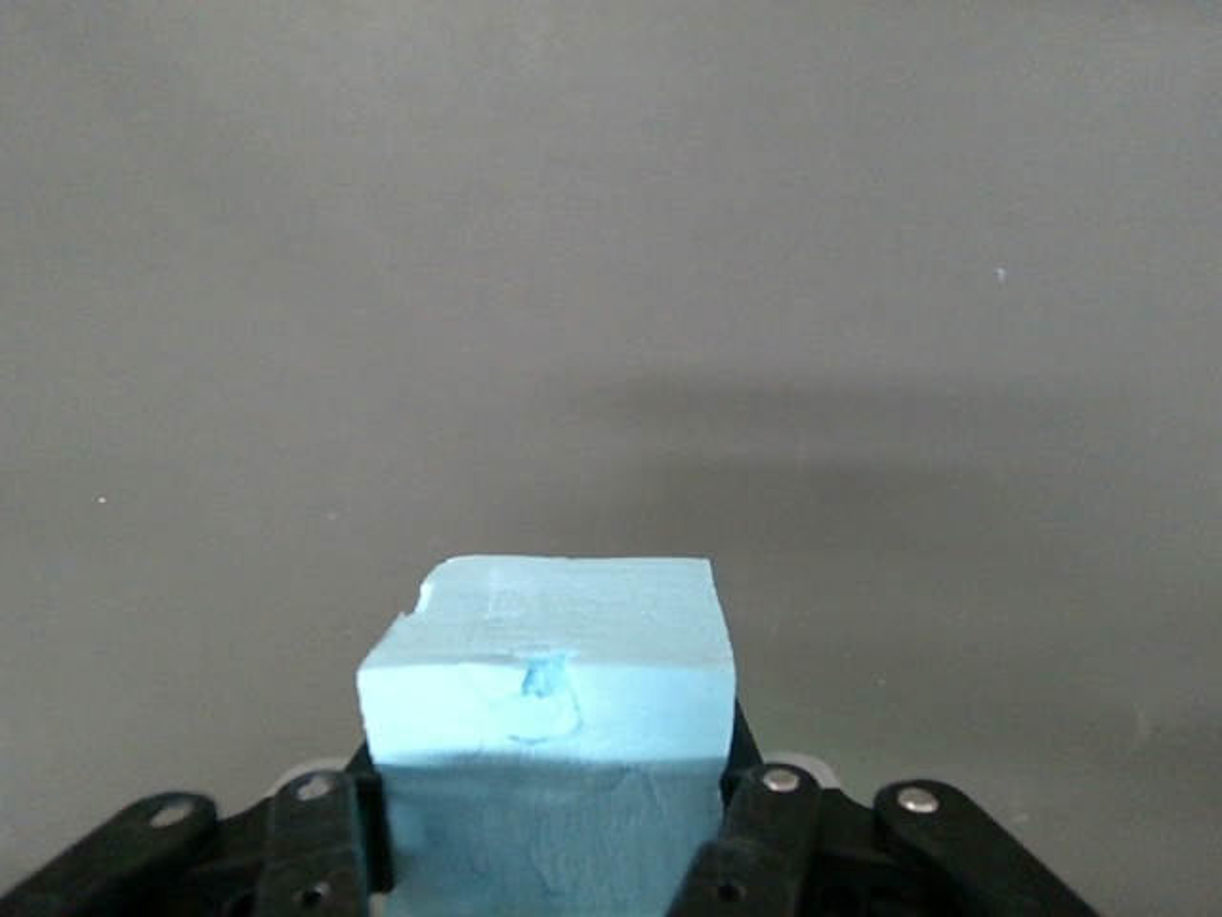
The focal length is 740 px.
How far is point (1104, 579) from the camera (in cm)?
63.2
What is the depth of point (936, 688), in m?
0.67
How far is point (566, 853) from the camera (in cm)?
14.2
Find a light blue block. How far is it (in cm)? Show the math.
Location: (548, 702)
Edge pixels: (367, 736), (730, 736)
Apparent size = 730 − 367 = 363 px
True size ≈ 6.5 cm
Depth = focal length × true size ÷ apparent size = 740 × 6.5 ÷ 363 = 13.3 cm
